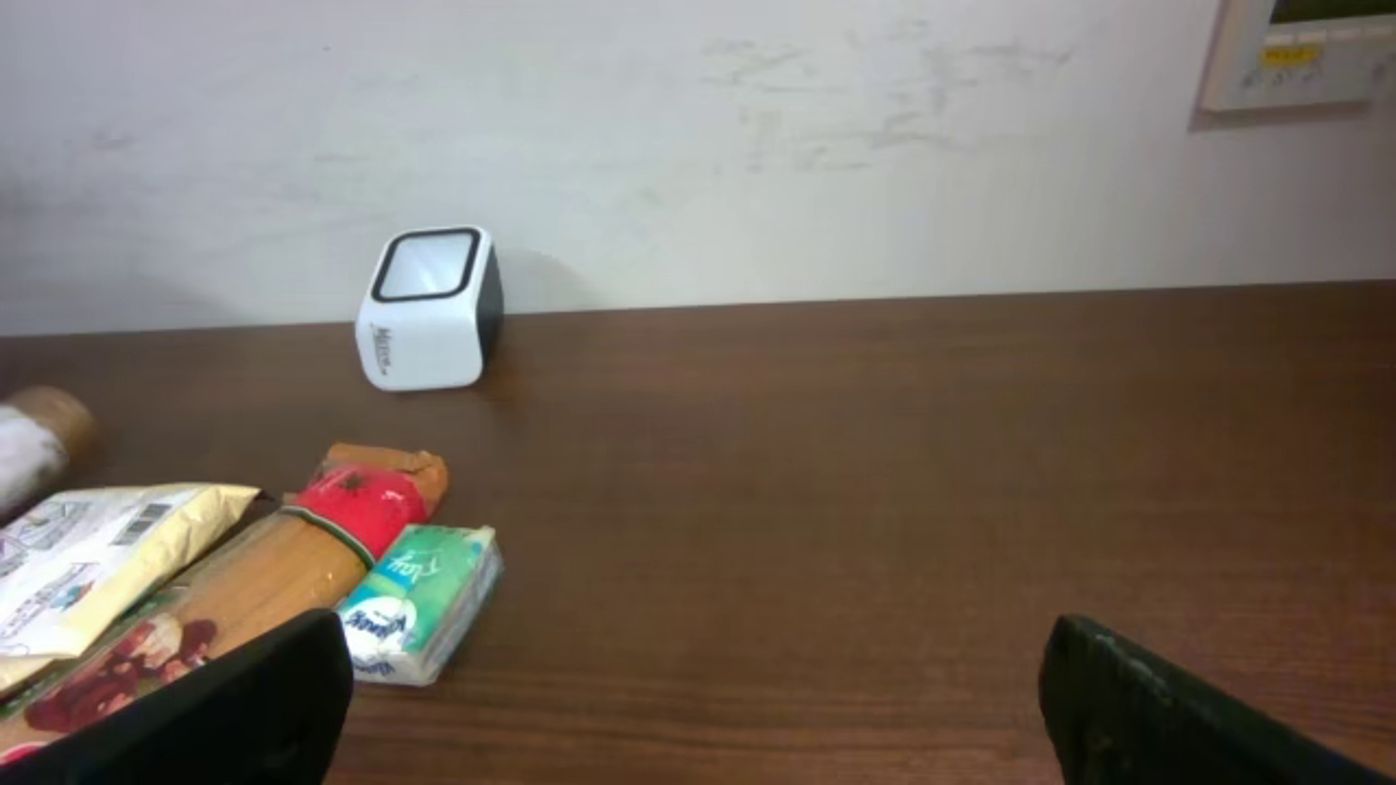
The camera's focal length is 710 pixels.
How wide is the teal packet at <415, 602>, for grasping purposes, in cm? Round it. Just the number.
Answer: 8
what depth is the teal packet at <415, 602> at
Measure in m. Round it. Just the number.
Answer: 0.30
